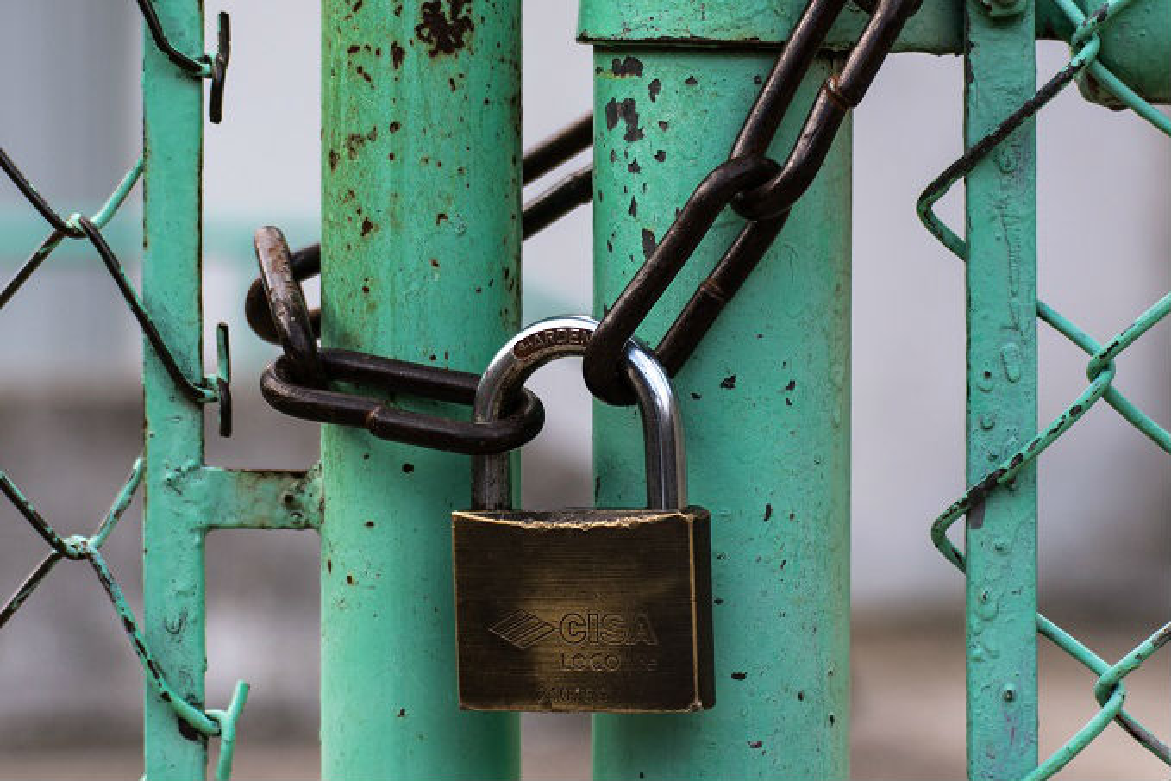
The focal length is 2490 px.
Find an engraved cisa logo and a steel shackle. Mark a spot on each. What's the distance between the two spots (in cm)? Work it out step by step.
Engraved cisa logo: pixel (576, 630), depth: about 48.6 cm
Steel shackle: pixel (559, 347), depth: about 48.4 cm
Gap across the image: about 5.5 cm
Depth gap = 48.6 - 48.4 = 0.2 cm
Total distance = sqrt(gap across the image^2 + depth gap^2) = sqrt(5.5^2 + 0.2^2) = 5.5 cm
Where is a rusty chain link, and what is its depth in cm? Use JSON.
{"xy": [376, 373], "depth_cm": 49.5}
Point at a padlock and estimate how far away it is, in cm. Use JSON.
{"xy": [583, 569], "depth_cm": 48.6}
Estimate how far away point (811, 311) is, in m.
0.49
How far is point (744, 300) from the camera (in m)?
0.48
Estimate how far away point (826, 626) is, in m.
0.49
